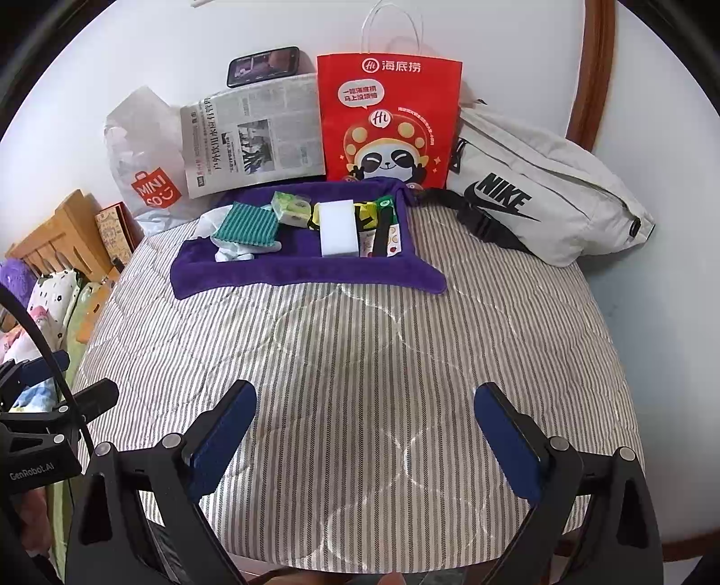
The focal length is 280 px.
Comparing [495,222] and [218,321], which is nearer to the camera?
[218,321]

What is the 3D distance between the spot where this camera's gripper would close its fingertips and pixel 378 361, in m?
0.178

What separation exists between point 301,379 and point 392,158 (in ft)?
1.274

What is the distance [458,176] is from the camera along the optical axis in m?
0.438

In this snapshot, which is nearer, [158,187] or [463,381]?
[463,381]

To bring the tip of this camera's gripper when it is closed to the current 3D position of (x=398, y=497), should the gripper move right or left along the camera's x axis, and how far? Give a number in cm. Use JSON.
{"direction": "right", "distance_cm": 3.0}

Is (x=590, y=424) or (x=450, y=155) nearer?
(x=590, y=424)

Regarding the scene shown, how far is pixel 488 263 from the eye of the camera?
1.290 ft

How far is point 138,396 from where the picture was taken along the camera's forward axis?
0.875 ft

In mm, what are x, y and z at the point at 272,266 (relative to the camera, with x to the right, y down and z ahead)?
(-123, -52, 352)

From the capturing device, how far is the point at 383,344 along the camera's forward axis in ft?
1.041

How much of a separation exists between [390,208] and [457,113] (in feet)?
0.682

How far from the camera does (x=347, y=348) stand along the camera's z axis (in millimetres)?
315

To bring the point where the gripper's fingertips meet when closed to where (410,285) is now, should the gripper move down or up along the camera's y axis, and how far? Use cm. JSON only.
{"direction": "up", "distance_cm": 6.3}

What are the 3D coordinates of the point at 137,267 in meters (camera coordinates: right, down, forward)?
(-0.465, -0.079, 0.418)

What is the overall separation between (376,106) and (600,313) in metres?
0.500

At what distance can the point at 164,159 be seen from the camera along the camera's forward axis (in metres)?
0.339

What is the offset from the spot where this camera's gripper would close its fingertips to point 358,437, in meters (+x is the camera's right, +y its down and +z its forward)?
(-0.008, 0.093, 0.124)

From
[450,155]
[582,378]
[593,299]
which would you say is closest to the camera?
[582,378]

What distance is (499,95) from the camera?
0.398 m

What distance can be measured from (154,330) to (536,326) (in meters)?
0.553

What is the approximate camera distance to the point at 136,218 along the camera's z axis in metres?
0.443

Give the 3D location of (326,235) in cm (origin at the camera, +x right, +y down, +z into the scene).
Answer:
(-5.3, -9.6, 36.6)

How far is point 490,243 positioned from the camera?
424 millimetres

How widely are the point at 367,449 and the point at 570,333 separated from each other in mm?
314

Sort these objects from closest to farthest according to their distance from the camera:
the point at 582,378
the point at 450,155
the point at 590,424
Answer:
the point at 590,424, the point at 582,378, the point at 450,155

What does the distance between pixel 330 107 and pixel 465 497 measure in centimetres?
56.2
